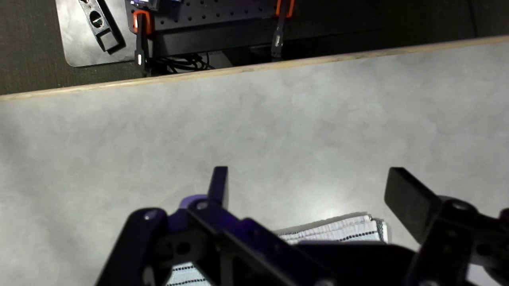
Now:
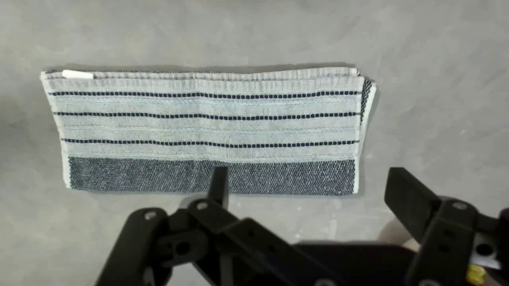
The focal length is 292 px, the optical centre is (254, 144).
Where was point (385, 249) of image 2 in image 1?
on the gripper
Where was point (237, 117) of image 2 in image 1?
hidden
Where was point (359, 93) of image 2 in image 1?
[373, 230]
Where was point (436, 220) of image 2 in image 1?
on the gripper
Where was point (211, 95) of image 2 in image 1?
hidden
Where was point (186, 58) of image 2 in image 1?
hidden
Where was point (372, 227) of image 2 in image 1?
out of view
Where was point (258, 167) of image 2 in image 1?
out of view
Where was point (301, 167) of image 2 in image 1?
out of view
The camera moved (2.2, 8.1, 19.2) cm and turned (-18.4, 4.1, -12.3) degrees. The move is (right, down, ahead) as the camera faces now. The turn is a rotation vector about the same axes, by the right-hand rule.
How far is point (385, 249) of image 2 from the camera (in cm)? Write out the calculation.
Same point in image 1: it moves with the camera, so can't triangulate
Depth ≈ 9.5 cm
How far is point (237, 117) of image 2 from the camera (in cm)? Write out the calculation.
Same point in image 1: hidden, so can't triangulate
Depth ≈ 37.7 cm
